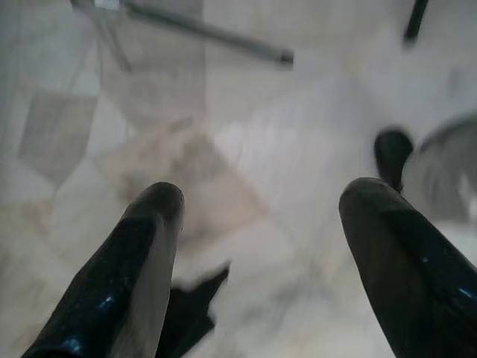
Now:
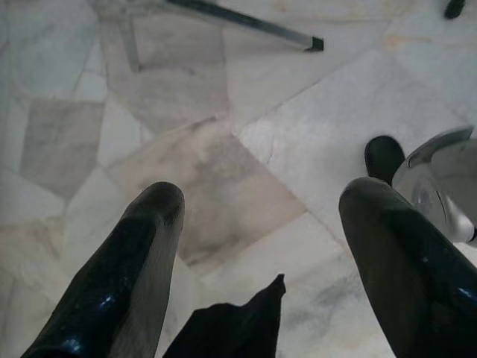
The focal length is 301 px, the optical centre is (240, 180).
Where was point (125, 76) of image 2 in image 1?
[116, 75]
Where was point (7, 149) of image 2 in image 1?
[9, 134]
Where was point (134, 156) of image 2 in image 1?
[118, 149]
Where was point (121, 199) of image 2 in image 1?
[104, 188]
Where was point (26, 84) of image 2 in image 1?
[30, 76]
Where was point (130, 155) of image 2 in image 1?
[114, 148]
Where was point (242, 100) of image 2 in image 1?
[217, 105]
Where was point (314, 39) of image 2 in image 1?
[283, 53]
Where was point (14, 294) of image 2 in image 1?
[4, 269]
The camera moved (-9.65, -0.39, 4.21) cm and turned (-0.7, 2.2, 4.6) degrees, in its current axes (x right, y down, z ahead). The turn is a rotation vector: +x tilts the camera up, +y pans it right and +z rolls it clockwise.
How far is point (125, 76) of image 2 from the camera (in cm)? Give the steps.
Match in image 1: (116, 75)
Lens distortion: small
Corrected for the turn = (116, 75) rotated by (0.7, -2.2, -4.6) degrees = (93, 80)
Disparity in x = 93 - 125 = -32 px
Pixels from centre = 93 - 240 = -147 px
Depth = (focal length * move right - pixels from centre * move ahead) / disparity = (301 * (-9.65) - (-147) * 4.21) / (-32) = (-2904.65 - (-618.87)) / (-32) = -2285.78 / (-32) = 71.4 cm
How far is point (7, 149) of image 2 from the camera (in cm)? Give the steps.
Match in image 1: (9, 134)
Lens distortion: small
Corrected for the turn = (9, 134) rotated by (0.7, -2.2, -4.6) degrees = (-14, 149)
Disparity in x = -14 - 7 = -21 px
Pixels from centre = -14 - 240 = -254 px
Depth = (focal length * move right - pixels from centre * move ahead) / disparity = (301 * (-9.65) - (-254) * 4.21) / (-21) = (-2904.65 - (-1069.34)) / (-21) = -1835.31 / (-21) = 87.4 cm
